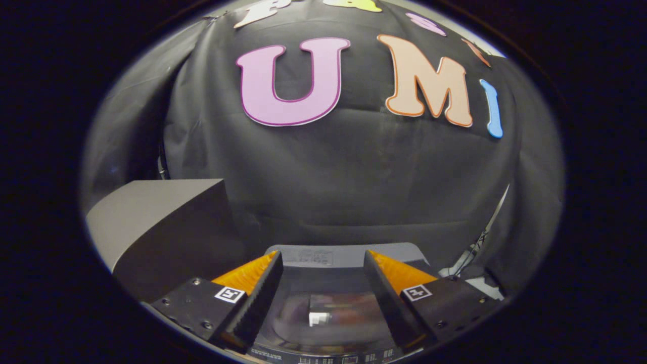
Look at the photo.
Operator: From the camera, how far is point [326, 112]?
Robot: 264 mm.
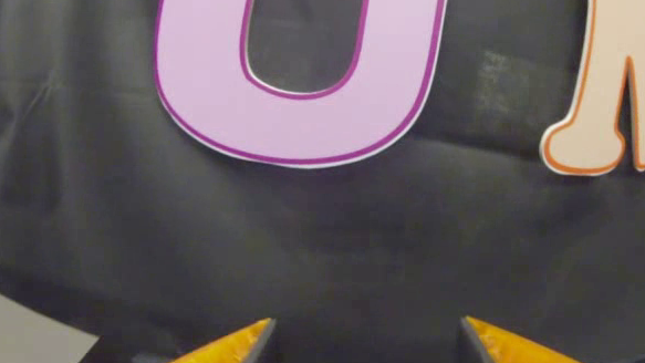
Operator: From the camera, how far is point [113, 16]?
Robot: 325 mm.
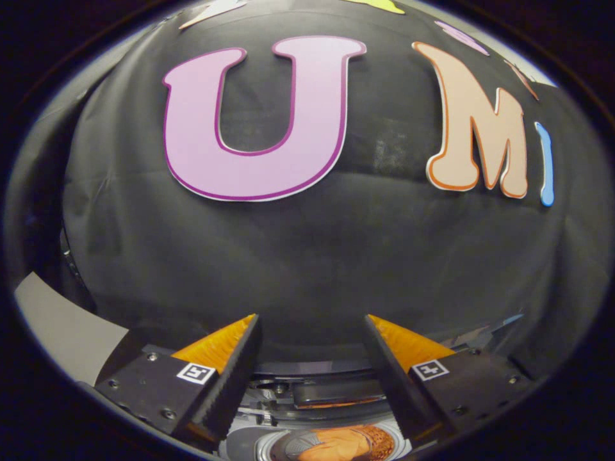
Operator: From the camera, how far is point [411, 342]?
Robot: 93 mm.
